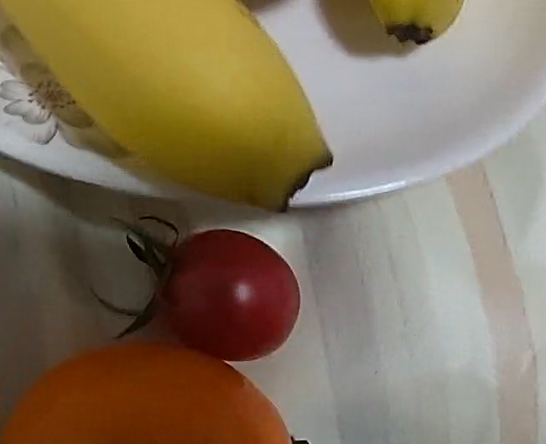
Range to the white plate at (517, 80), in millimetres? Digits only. 116
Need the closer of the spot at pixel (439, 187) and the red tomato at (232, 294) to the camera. red tomato at (232, 294)
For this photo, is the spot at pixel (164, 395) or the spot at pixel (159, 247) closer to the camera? spot at pixel (164, 395)
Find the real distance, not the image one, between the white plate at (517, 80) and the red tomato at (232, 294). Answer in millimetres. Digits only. 89
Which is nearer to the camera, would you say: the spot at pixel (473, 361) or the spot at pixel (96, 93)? spot at pixel (96, 93)
